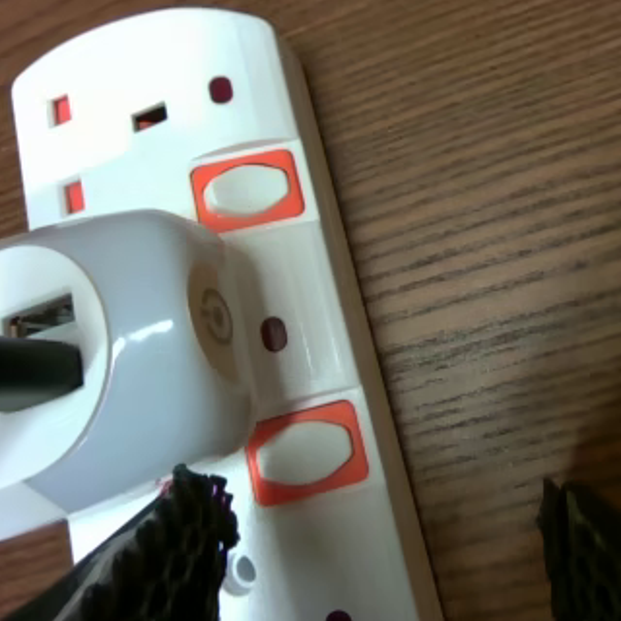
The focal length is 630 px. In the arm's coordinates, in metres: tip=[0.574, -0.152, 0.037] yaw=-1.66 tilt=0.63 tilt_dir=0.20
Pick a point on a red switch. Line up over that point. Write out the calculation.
Red switch: pixel (301, 453)
Going straight down, the gripper lands at: (439, 476)
Gap right in the image ~ -0.022 m
Gap up in the image ~ 0.006 m
Image right, in the arm's axes = (cos(yaw), sin(yaw)) = (cos(-1.66), sin(-1.66)) = (-0.089, -0.996)
Image up, in the arm's axes = (-sin(yaw), cos(yaw)) = (0.996, -0.089)
Move = gap right * image right + gap up * image up = -0.022 * (-0.089, -0.996) + 0.006 * (0.996, -0.089) = (0.008, 0.021) m
Goal = tip + move = (0.574, -0.152) + (0.008, 0.021) = (0.582, -0.131) m
Distance to move = sqrt(0.008**2 + 0.021**2) = 0.022 m
Lined up before the move (within 0.02 m)? 0.022 >= 0.02, so no
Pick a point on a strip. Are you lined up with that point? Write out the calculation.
Strip: pixel (363, 575)
Going straight down, the gripper lands at: (439, 476)
Gap right in the image ~ -0.010 m
Gap up in the image ~ -0.015 m
Image right, in the arm's axes = (cos(yaw), sin(yaw)) = (cos(-1.66), sin(-1.66)) = (-0.089, -0.996)
Image up, in the arm's axes = (-sin(yaw), cos(yaw)) = (0.996, -0.089)
Move = gap right * image right + gap up * image up = -0.010 * (-0.089, -0.996) + (-0.015) * (0.996, -0.089) = (-0.014, 0.011) m
Goal = tip + move = (0.574, -0.152) + (-0.014, 0.011) = (0.560, -0.141) m
Distance to move = sqrt((-0.014)**2 + 0.011**2) = 0.018 m
Lined up (within 0.02 m)? 0.018 < 0.02, so yes
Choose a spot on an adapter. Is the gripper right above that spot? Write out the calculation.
Adapter: pixel (148, 352)
Going straight down, the gripper lands at: (439, 476)
Gap right in the image ~ -0.034 m
Gap up in the image ~ 0.023 m
Image right, in the arm's axes = (cos(yaw), sin(yaw)) = (cos(-1.66), sin(-1.66)) = (-0.089, -0.996)
Image up, in the arm's axes = (-sin(yaw), cos(yaw)) = (0.996, -0.089)
Move = gap right * image right + gap up * image up = -0.034 * (-0.089, -0.996) + 0.023 * (0.996, -0.089) = (0.026, 0.032) m
Goal = tip + move = (0.574, -0.152) + (0.026, 0.032) = (0.600, -0.120) m
Distance to move = sqrt(0.026**2 + 0.032**2) = 0.041 m
Lined up (within 0.02 m)? 0.041 >= 0.02, so no
